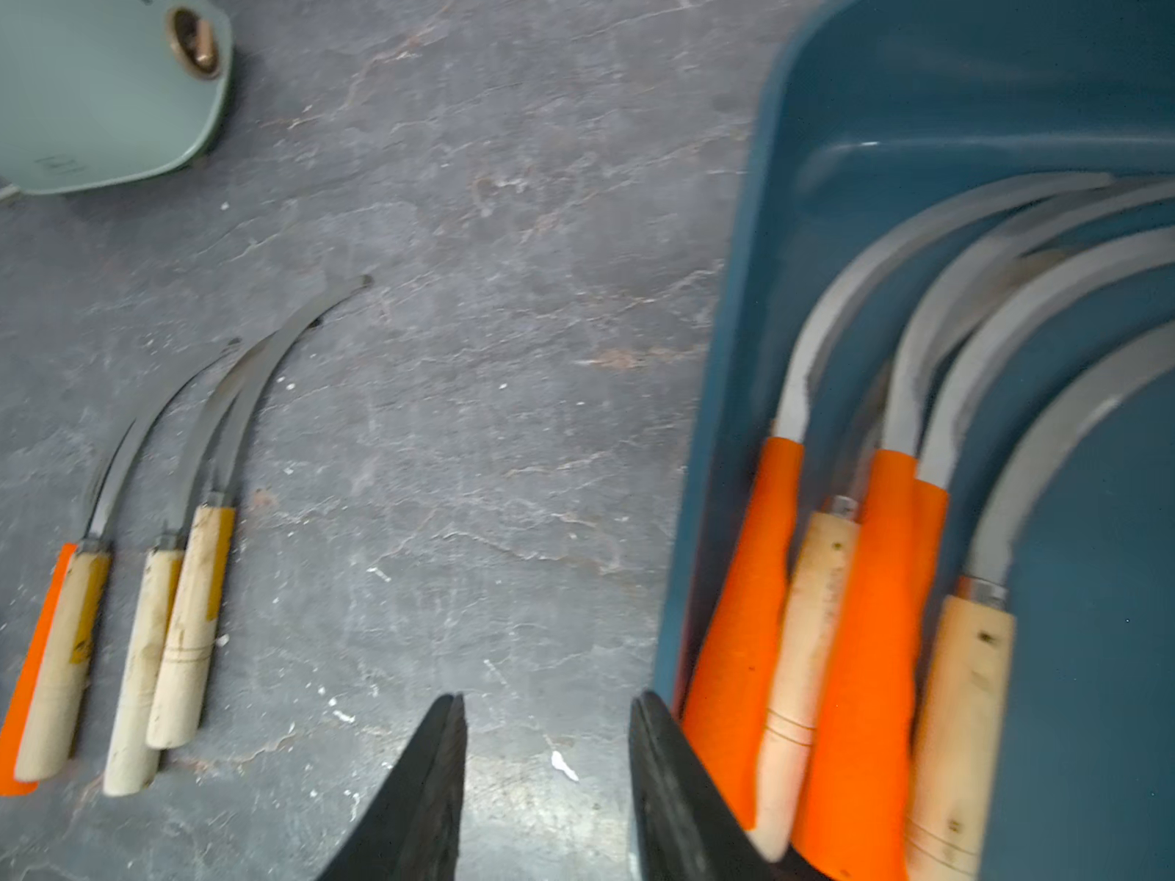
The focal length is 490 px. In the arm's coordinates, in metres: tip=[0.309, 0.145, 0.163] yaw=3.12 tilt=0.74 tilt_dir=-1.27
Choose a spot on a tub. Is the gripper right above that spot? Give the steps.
Tub: pixel (1118, 632)
Spot straight below the gripper: (638, 629)
Offset right in the image ≈ 0.179 m
Offset up in the image ≈ 0.007 m
Image right, in the arm's axes = (cos(yaw), sin(yaw)) = (cos(3.12), sin(3.12)) = (-1.000, 0.022)
Image up, in the arm's axes = (-sin(yaw), cos(yaw)) = (-0.022, -1.000)
Move = offset right × image right + offset up × image up = 0.179 × (-1.000, 0.022) + 0.007 × (-0.022, -1.000) = (-0.179, -0.003) m
Goal = tip + move = (0.309, 0.145) + (-0.179, -0.003) = (0.130, 0.142) m
Length of the move = √((-0.179)² + (-0.003)²) = 0.179 m
Lined up (within 0.02 m)? 0.179 ≥ 0.02, so no
